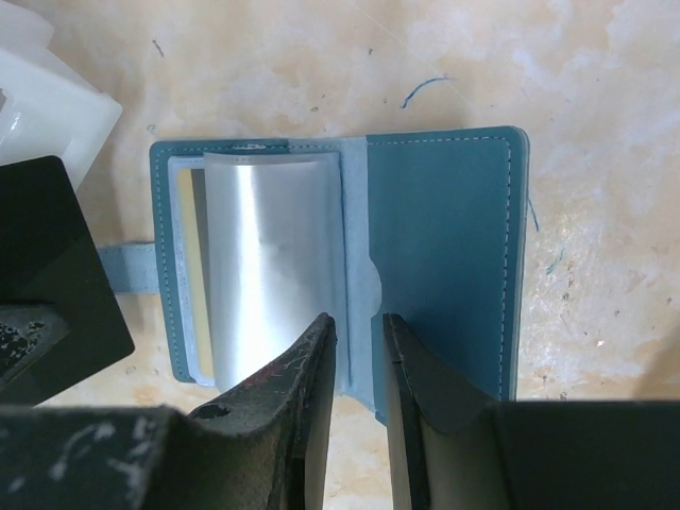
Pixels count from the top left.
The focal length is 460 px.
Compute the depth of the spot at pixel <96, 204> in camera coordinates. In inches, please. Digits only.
8.0
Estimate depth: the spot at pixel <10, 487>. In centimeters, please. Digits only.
3.1
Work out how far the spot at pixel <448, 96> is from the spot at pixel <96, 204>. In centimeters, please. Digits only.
15.3
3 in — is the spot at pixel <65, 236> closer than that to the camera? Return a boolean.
false
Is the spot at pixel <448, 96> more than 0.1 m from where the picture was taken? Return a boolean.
true
